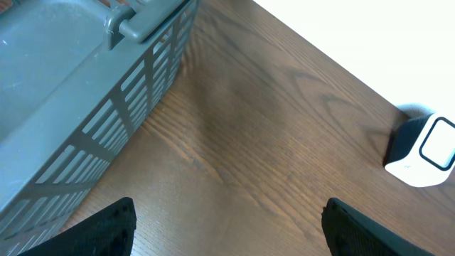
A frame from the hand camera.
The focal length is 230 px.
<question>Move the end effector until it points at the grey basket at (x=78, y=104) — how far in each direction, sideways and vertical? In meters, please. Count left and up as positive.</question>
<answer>[0.060, 0.040]</answer>
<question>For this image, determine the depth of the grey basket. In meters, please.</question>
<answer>0.093</answer>
